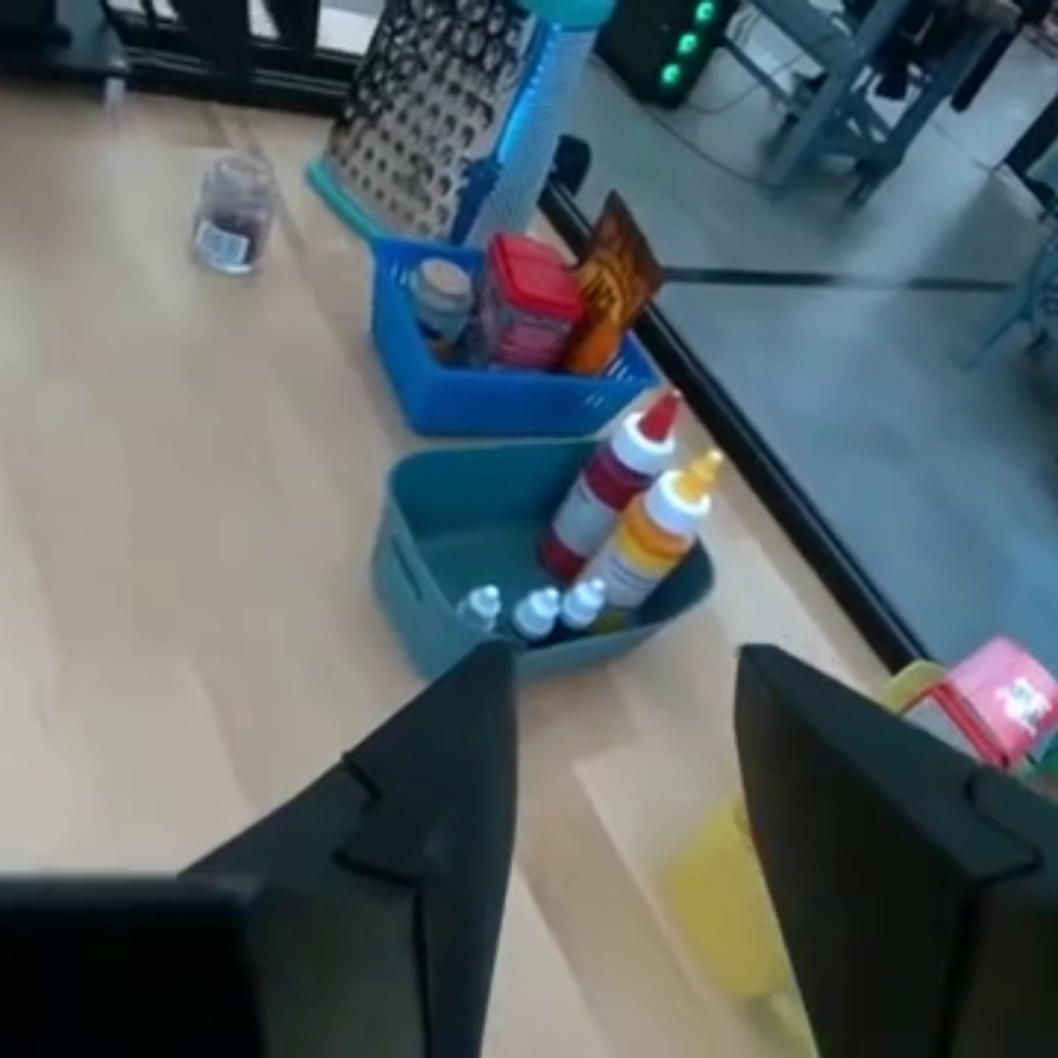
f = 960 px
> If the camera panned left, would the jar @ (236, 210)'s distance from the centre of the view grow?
no
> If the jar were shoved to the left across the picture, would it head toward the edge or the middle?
the edge
